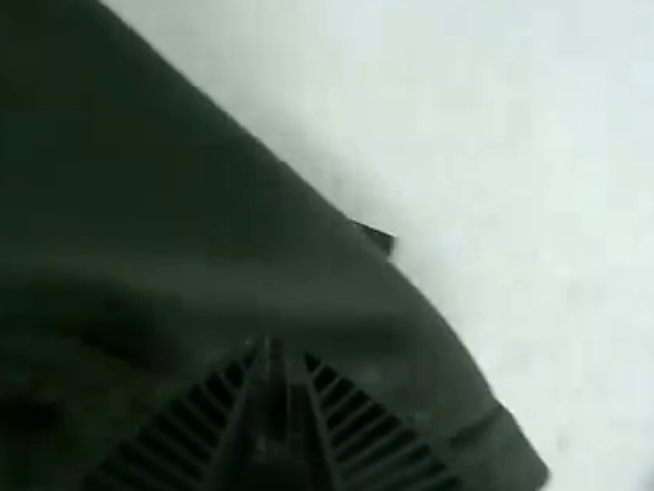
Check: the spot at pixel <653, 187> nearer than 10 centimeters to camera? No.
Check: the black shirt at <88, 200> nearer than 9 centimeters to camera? No.
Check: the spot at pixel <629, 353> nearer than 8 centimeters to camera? No.
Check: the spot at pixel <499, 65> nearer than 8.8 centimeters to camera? No.
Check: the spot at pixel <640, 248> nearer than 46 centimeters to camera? Yes.
